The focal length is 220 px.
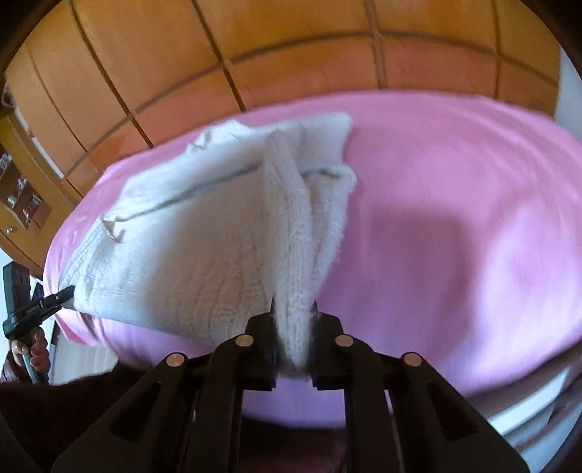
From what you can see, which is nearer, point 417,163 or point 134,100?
point 417,163

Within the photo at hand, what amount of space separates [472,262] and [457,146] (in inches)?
7.55

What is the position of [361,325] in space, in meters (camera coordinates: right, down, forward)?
(0.059, 0.067, 0.173)

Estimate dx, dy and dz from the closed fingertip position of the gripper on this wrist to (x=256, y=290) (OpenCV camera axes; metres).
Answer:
(-0.033, 0.006, 0.080)

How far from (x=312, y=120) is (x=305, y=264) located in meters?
0.29

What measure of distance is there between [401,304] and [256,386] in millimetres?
149

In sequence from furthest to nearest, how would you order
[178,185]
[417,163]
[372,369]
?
[178,185]
[417,163]
[372,369]

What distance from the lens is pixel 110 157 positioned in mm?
643

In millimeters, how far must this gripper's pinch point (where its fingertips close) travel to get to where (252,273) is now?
103

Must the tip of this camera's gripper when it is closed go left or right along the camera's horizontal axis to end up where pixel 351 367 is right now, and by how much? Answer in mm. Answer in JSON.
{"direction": "right", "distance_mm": 20}

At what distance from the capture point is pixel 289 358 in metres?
0.09

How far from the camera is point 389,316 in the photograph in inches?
6.68

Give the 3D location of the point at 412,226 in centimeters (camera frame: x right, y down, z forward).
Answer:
(12.3, -2.0, 20.3)

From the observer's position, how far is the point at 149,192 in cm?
35.7

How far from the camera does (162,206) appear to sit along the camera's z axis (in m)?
0.35

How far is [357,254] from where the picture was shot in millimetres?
208

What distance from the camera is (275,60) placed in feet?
1.38

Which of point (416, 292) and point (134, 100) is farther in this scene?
point (134, 100)

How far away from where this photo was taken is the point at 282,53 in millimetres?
403

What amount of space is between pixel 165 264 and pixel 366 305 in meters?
0.25

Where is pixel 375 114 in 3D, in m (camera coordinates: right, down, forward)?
(0.157, -0.242, 0.340)

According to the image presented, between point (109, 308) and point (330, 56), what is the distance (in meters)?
0.68

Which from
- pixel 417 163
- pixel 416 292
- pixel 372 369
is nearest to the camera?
pixel 372 369

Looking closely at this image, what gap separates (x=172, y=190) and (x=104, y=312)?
0.762 ft

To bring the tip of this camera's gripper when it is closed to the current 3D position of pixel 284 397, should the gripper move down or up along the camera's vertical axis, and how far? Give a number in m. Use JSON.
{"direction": "down", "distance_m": 0.094}

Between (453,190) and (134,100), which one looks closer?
(453,190)

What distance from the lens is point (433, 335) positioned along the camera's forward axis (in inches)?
5.92
